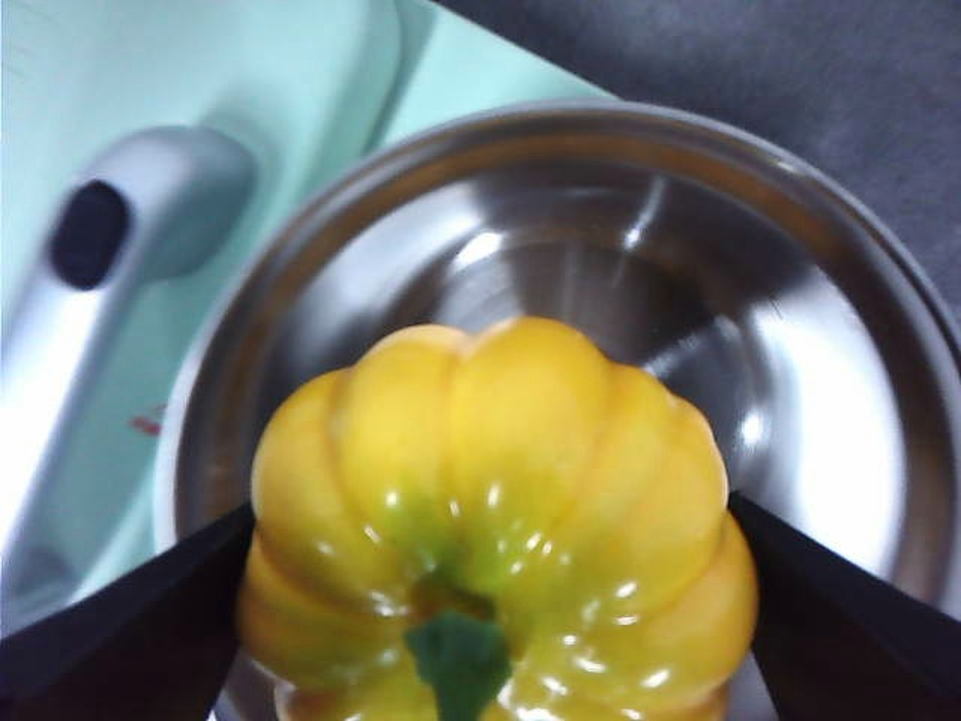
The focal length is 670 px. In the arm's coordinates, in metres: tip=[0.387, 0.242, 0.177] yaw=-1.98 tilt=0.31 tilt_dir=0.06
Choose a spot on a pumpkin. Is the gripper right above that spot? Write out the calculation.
Pumpkin: at (496, 496)
Spot straight below the gripper: (498, 521)
Error right in the picture ≈ 0.003 m
Error up in the picture ≈ 0.015 m
Picture right, in the arm's axes = (cos(yaw), sin(yaw)) = (cos(-1.98), sin(-1.98)) = (-0.398, -0.917)
Picture up, in the arm's axes = (-sin(yaw), cos(yaw)) = (0.917, -0.398)
Move = error right * picture right + error up * picture up = 0.003 * (-0.398, -0.917) + 0.015 * (0.917, -0.398) = (0.013, -0.009) m
New position = tip + move = (0.387, 0.242) + (0.013, -0.009) = (0.400, 0.233) m
Distance to move = sqrt(0.013^2 + (-0.009)^2) = 0.016 m
Lined up (within 0.02 m)? 0.016 < 0.02, so yes
